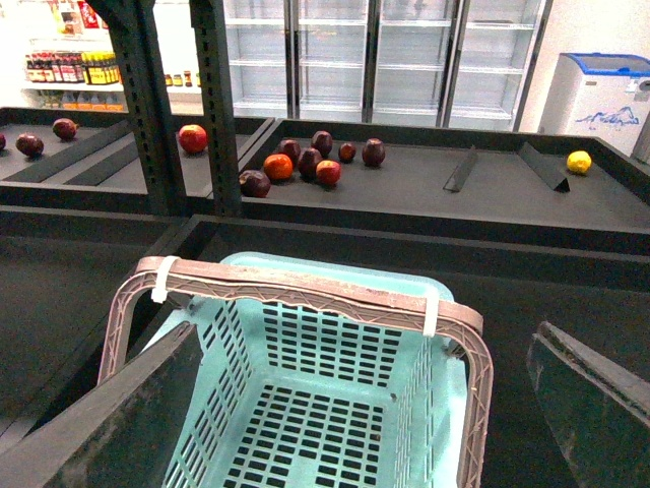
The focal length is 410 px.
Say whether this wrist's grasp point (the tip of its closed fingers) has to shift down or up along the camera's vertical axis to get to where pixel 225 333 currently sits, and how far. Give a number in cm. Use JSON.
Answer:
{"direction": "down", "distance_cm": 8.5}

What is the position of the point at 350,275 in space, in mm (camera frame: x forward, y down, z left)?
(497, 32, -32)

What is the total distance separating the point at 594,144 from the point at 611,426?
1.683 meters

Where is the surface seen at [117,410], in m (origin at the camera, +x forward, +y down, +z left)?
(0.068, 0.027, 0.035)

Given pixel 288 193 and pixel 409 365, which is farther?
pixel 288 193

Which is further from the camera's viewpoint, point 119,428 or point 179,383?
point 179,383

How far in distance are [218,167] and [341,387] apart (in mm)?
507

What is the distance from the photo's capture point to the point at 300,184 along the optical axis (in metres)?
1.233

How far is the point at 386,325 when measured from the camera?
27.8 centimetres

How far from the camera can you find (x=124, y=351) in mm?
340

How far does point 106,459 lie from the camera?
0.215ft

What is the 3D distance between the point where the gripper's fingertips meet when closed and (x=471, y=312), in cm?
19.6

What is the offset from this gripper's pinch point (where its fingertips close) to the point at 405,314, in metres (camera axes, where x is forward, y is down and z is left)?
(0.170, 0.026, -0.044)

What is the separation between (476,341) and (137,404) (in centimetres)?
23.5

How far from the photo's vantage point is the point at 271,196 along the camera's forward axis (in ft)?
3.793

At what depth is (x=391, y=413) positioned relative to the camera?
0.541m

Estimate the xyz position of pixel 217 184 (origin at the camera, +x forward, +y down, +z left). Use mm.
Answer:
(856, -135, 226)

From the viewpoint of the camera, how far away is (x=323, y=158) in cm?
140.7

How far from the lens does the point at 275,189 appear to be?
3.937ft

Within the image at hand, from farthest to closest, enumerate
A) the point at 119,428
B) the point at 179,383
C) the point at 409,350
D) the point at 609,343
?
the point at 609,343
the point at 409,350
the point at 179,383
the point at 119,428

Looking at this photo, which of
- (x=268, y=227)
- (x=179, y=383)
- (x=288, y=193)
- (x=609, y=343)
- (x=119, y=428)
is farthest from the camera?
(x=288, y=193)

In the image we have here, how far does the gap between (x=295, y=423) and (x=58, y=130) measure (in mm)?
1562

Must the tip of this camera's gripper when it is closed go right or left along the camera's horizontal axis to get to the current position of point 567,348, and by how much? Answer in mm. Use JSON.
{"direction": "right", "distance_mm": 42}

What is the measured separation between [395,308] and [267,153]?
120.4 cm

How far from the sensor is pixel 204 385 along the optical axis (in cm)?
44.6

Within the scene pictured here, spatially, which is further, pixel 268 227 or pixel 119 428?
pixel 268 227

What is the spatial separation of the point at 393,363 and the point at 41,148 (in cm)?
145.6
